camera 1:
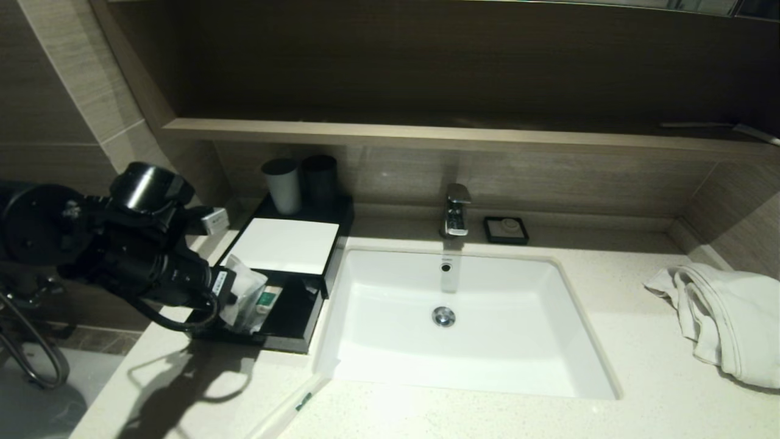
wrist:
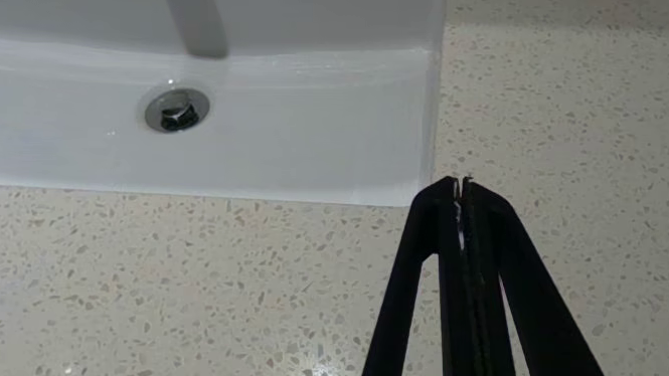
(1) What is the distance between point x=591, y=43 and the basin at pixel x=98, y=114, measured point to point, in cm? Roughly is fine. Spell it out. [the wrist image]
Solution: Thirty-nine centimetres
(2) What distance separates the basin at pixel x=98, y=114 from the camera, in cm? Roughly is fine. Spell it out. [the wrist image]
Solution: Fifty-five centimetres
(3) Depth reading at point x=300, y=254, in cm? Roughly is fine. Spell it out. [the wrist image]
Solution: Twenty-five centimetres
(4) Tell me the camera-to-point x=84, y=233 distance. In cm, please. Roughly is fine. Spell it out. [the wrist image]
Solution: Twenty-seven centimetres
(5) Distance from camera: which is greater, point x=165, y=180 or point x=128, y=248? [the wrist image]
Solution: Point x=165, y=180
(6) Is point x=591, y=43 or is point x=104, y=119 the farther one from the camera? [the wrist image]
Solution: Point x=104, y=119
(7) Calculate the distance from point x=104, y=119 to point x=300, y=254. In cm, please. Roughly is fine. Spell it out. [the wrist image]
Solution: Thirty-five centimetres
